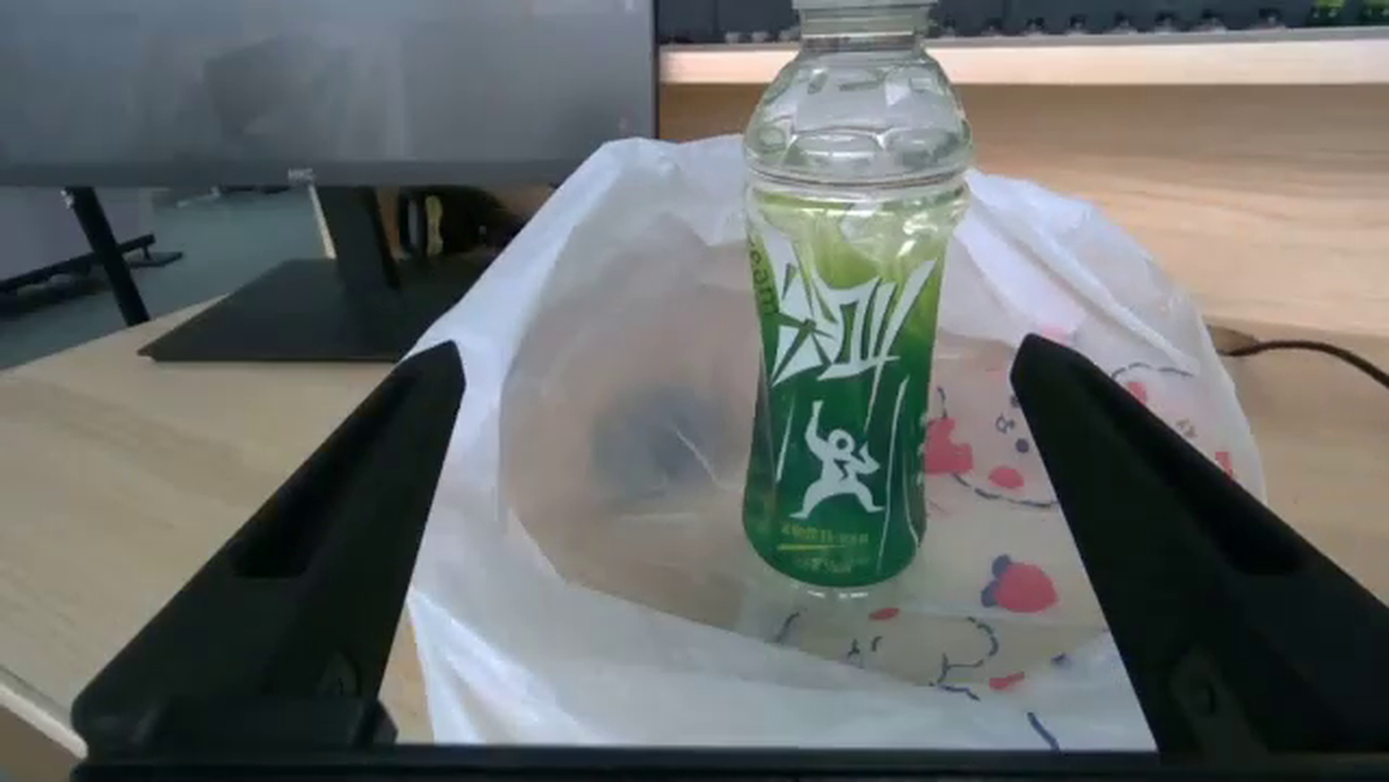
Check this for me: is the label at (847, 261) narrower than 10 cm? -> yes
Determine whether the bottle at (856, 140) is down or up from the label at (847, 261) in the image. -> up
